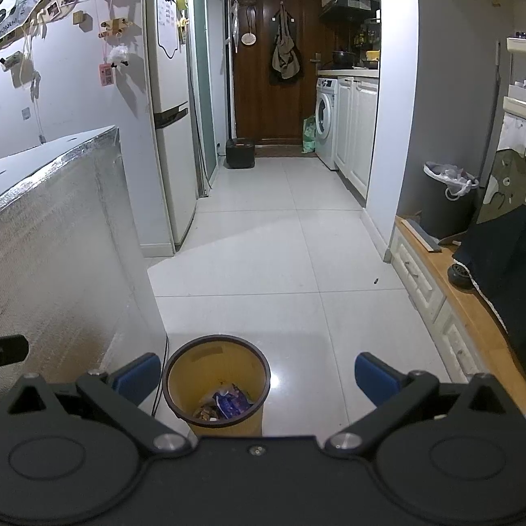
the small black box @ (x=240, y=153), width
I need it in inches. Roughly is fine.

10 inches.

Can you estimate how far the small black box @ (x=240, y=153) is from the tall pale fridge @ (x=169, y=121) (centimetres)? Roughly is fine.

137 centimetres.

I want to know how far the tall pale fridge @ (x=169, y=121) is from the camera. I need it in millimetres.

1170 millimetres.

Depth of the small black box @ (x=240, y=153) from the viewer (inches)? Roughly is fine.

97 inches.

